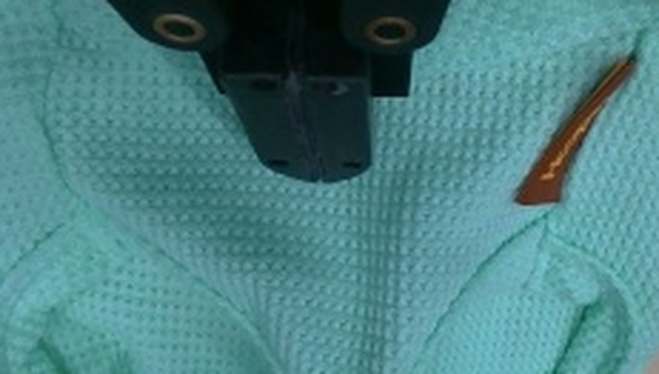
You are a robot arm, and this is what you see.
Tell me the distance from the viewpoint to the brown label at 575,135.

10.5 cm.

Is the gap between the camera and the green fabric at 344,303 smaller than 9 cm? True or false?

False.

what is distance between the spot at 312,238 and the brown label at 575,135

5.2 cm.

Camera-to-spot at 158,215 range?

11.2 cm.

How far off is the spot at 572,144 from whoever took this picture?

10.6 cm.

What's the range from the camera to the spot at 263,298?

12.3 cm.

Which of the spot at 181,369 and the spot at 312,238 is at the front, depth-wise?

The spot at 312,238.

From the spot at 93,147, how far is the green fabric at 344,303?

5.5 cm.

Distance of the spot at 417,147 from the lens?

11.0 cm.

